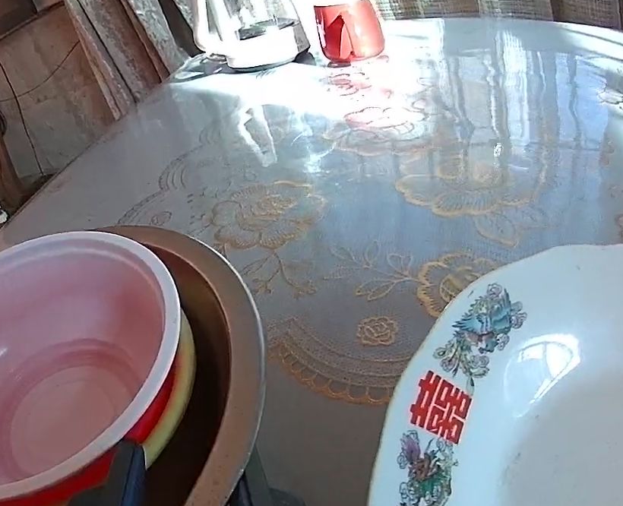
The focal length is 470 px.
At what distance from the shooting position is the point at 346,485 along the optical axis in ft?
0.573

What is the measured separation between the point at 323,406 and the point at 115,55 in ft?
4.200

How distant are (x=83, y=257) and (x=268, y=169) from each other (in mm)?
263

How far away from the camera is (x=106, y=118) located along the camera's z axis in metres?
1.464

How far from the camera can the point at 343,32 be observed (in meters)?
0.570

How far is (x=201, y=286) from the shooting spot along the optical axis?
0.148 m

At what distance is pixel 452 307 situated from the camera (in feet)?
0.549

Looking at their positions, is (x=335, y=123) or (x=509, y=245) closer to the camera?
(x=509, y=245)

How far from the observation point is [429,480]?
0.413 feet

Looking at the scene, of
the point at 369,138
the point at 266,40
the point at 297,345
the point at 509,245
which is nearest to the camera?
the point at 297,345

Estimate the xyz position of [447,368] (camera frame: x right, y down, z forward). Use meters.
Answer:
(0.048, 0.037, 0.153)

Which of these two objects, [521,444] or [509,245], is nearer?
[521,444]

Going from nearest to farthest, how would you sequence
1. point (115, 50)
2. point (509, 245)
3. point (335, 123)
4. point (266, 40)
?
1. point (509, 245)
2. point (335, 123)
3. point (266, 40)
4. point (115, 50)

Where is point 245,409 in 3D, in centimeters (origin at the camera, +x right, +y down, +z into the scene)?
(-1.6, 3.8, 10.9)

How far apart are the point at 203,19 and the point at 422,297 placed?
53.2 centimetres

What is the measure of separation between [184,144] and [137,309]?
38.4cm

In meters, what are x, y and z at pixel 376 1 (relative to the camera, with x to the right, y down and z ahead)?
(0.195, -0.613, 1.026)

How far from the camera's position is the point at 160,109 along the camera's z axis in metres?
0.642

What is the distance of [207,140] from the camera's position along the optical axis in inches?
19.29

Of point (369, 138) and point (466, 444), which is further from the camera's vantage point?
point (369, 138)

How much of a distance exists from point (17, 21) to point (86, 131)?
0.495 m

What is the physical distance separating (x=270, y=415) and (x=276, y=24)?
0.617m

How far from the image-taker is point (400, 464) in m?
0.128
